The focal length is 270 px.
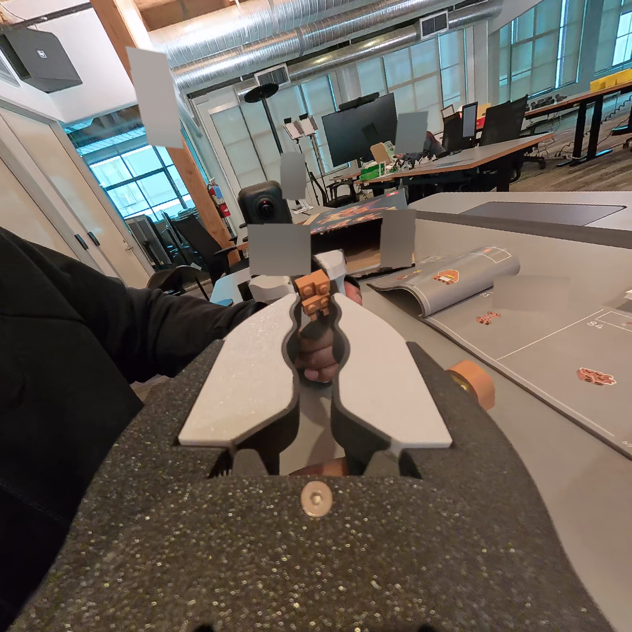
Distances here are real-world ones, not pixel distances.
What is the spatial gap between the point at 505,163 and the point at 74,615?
117.20 inches

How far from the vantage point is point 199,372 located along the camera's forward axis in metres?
0.081

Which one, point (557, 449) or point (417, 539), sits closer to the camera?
point (417, 539)

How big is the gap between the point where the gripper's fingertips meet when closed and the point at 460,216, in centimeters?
59.2

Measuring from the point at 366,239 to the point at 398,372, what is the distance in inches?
24.04

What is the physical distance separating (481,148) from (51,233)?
13.748ft

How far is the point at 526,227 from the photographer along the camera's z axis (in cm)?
43.7

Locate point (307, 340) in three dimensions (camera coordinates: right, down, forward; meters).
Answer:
(-0.007, 0.021, 0.220)

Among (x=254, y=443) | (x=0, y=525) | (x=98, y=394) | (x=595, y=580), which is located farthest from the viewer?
(x=98, y=394)

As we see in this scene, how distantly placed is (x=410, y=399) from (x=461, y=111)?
395.2 centimetres

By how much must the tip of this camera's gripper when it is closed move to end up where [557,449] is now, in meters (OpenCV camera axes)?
(0.148, 0.091, 0.018)

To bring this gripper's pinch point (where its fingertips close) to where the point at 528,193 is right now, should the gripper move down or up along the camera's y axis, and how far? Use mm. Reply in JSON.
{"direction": "up", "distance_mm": 255}

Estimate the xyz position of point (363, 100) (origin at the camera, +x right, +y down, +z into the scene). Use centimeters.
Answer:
(83.9, -380.4, 467.4)

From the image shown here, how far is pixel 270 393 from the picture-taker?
7.5 centimetres

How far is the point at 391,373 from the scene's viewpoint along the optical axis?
3.24 inches

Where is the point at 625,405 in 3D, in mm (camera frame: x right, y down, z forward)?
(196, 57, 168)

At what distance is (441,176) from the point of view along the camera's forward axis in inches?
95.71

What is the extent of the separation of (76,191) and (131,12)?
6.502 feet

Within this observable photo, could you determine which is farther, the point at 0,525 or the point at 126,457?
the point at 0,525

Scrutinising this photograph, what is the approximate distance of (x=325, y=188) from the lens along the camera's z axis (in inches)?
186.89

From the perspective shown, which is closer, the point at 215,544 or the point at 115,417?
the point at 215,544

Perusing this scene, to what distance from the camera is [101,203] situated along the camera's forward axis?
349.6 cm

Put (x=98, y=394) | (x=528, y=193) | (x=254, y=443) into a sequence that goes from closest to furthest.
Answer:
(x=254, y=443)
(x=98, y=394)
(x=528, y=193)

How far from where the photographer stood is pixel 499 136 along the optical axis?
2.552 meters

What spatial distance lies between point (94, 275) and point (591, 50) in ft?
28.081

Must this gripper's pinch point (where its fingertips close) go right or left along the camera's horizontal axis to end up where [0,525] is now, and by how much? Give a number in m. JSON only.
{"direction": "left", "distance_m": 0.185}

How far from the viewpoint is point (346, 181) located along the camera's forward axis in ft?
14.246
